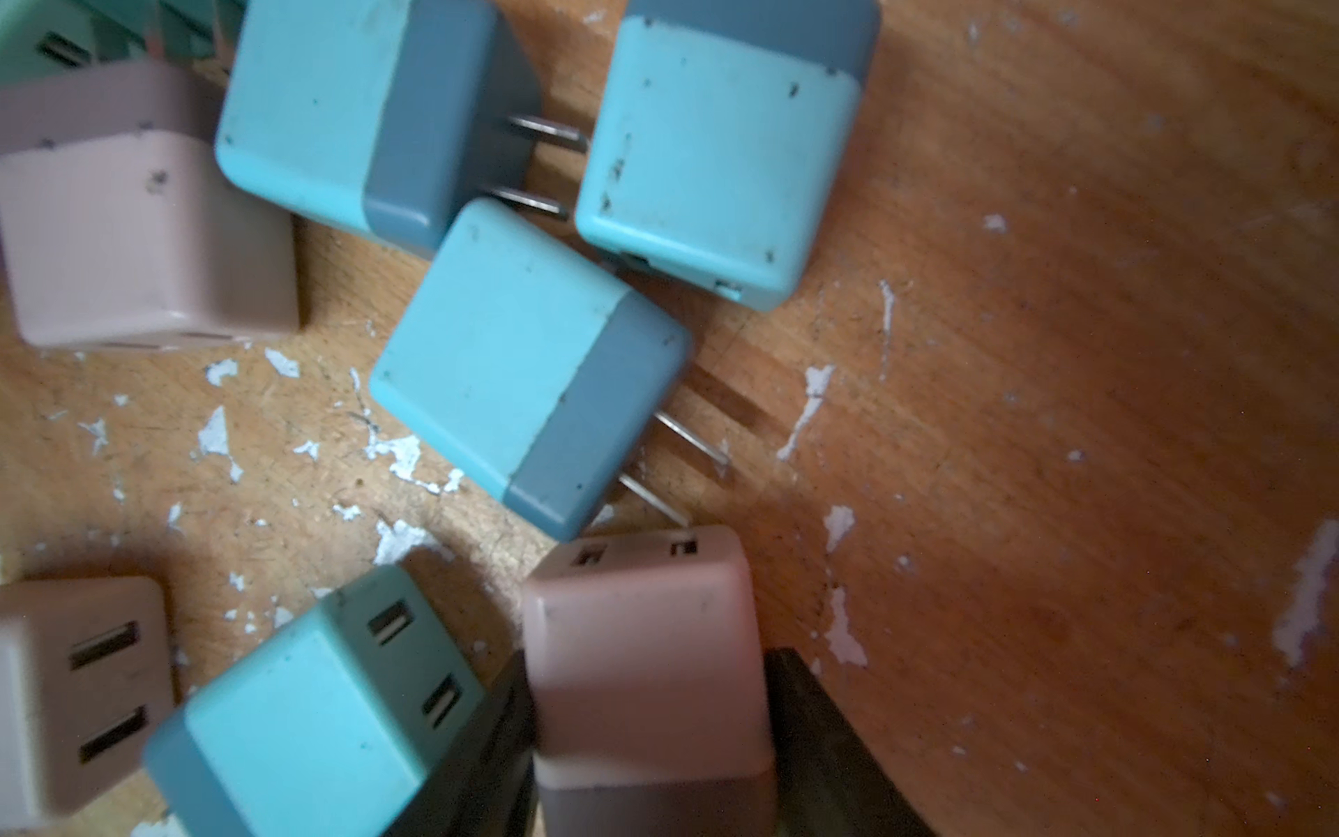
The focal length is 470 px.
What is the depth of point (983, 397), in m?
0.10
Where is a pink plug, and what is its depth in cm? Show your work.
Pixel: (641, 617)
Endpoints: (533, 700), (764, 678)
Apparent size = √((764 − 533)² + (700 − 678)²) = 232 px
True size ≈ 3.9 cm
Depth = focal length × true size ÷ apparent size = 470 × 3.9 ÷ 232 = 7.9 cm
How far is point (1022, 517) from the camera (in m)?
0.10
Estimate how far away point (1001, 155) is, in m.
0.10
